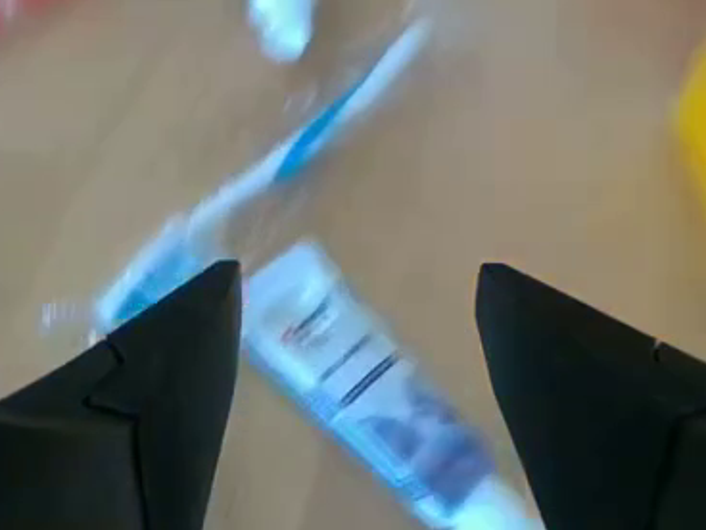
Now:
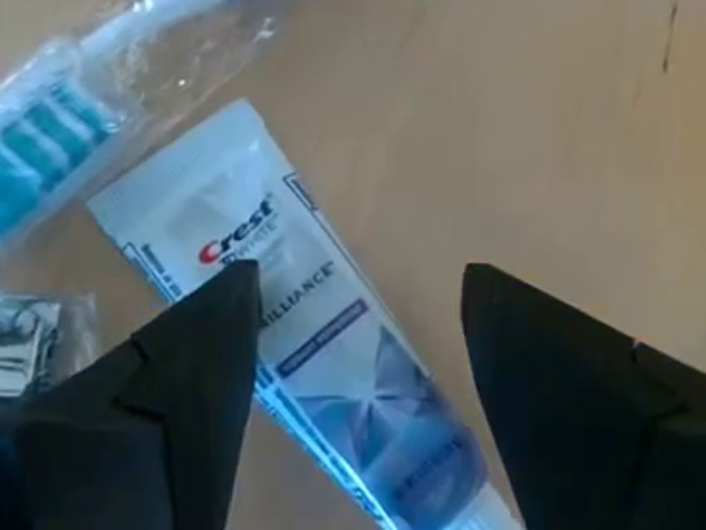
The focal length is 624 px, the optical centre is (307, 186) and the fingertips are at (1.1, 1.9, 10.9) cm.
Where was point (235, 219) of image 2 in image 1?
[303, 313]
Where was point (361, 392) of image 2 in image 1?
[400, 411]
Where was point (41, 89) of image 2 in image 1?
[168, 246]
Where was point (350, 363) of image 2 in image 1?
[390, 393]
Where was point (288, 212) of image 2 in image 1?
[340, 306]
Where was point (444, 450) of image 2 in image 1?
[463, 448]
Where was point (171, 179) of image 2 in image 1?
[261, 291]
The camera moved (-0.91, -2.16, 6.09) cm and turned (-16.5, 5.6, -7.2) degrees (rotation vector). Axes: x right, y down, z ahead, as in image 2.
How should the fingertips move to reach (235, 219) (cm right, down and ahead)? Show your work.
Same point in image 1: (303, 313)
Lens distortion: small
Without the rotation = (303, 313) rotated by (16.5, -5.6, 7.2) degrees = (238, 127)
Shift in y = 127 - 219 = -92 px
Pixels from centre = 127 - 186 = -59 px
Depth = (focal length * move down - pixels from centre * move ahead) / shift = (624 * (-2.16) - (-59) * 6.09) / (-92) = (-1347.84 - (-359.31)) / (-92) = -988.53 / (-92) = 10.7 cm
Right of the camera = (x - centre x) * depth / focal length = (235 - 307) * 10.7 / 624 = -1.2 cm
Down from the camera = (y - centre y) * depth / focal length = (219 - 186) * 10.7 / 624 = 0.6 cm
From the fingertips = (right, down, depth) - fingertips = (-1.2, 0.6, 10.7) - (1.1, 1.9, 10.9) = (-2.3, -1.3, -0.2) cm
Between the fingers? maybe
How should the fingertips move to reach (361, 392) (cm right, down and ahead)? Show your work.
Same point in image 1: (400, 411)
Lens distortion: small
Without the rotation = (400, 411) rotated by (16.5, -5.6, 7.2) degrees = (318, 227)
Shift in y = 227 - 392 = -165 px
Pixels from centre = 227 - 186 = 41 px
Depth = (focal length * move down - pixels from centre * move ahead) / shift = (624 * (-2.16) - 41 * 6.09) / (-165) = (-1347.84 - 249.69) / (-165) = -1597.53 / (-165) = 9.7 cm
Right of the camera = (x - centre x) * depth / focal length = (361 - 307) * 9.7 / 624 = 0.8 cm
Down from the camera = (y - centre y) * depth / focal length = (392 - 186) * 9.7 / 624 = 3.2 cm
From the fingertips = (right, down, depth) - fingertips = (0.8, 3.2, 9.7) - (1.1, 1.9, 10.9) = (-0.3, 1.3, -1.2) cm
Between the fingers? yes
